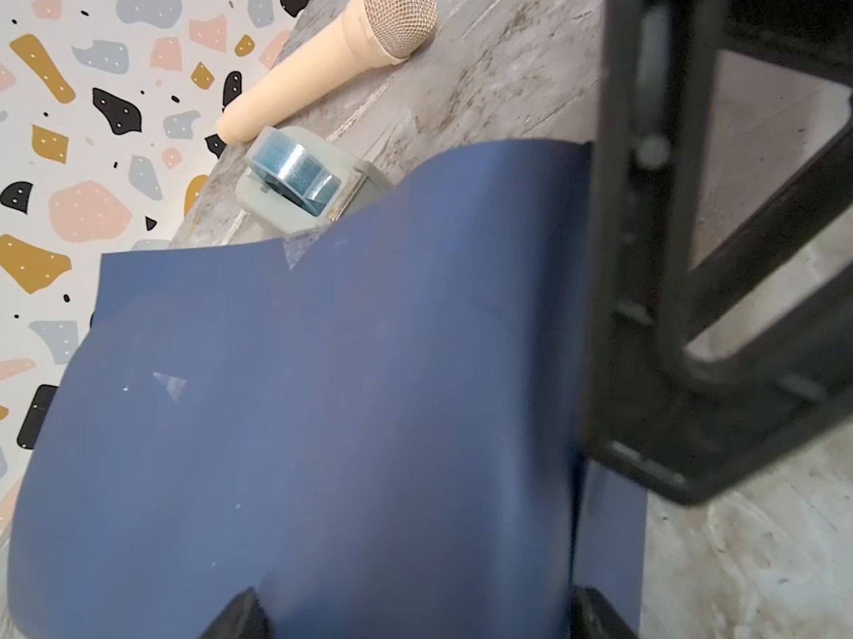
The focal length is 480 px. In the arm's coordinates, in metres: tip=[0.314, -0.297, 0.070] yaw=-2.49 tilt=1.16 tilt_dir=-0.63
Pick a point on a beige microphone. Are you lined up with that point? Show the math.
Beige microphone: pixel (386, 20)
Spot straight below the gripper: (418, 629)
Error right in the picture ~ -0.033 m
Error up in the picture ~ 0.322 m
Picture right, in the arm's axes = (cos(yaw), sin(yaw)) = (cos(-2.49), sin(-2.49)) = (-0.795, -0.606)
Picture up, in the arm's axes = (-sin(yaw), cos(yaw)) = (0.606, -0.795)
Move = error right * picture right + error up * picture up = -0.033 * (-0.795, -0.606) + 0.322 * (0.606, -0.795) = (0.221, -0.236) m
New position = tip + move = (0.314, -0.297) + (0.221, -0.236) = (0.535, -0.533) m
Length of the move = sqrt(0.221**2 + (-0.236)**2) = 0.323 m
Lined up (within 0.02 m)? 0.323 >= 0.02, so no
